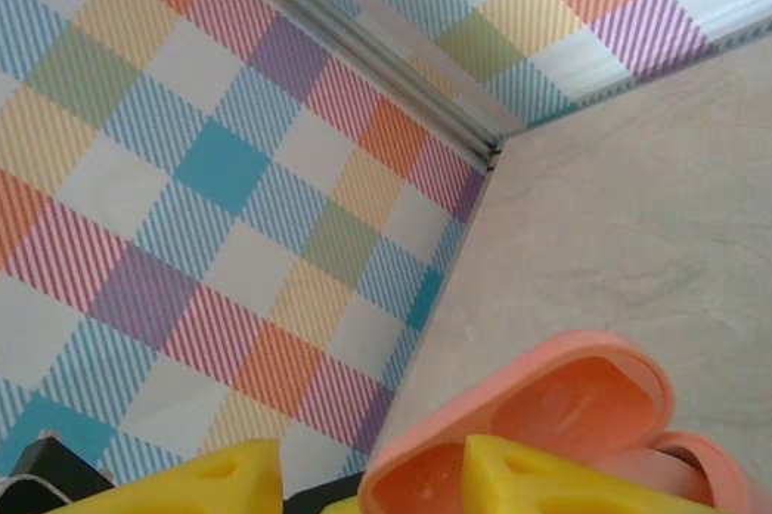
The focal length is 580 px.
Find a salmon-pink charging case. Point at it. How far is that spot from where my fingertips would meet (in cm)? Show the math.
Where the fingertips would meet: pixel (371, 467), depth ~ 9.3 cm
Salmon-pink charging case: pixel (583, 398), depth ~ 9.3 cm
Forward = object depth - fingertip depth = 9.3 - 9.3 = 0.0 cm
Right of the fingertips ~ 3.4 cm
Down from the fingertips ~ -1.1 cm
Total distance = sqrt(forward**2 + right**2 + down**2) = sqrt(0.0**2 + 3.4**2 + (-1.1)**2) = 3.6 cm
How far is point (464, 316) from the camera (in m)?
0.647
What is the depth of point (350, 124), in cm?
77.3
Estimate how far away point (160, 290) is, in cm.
63.1
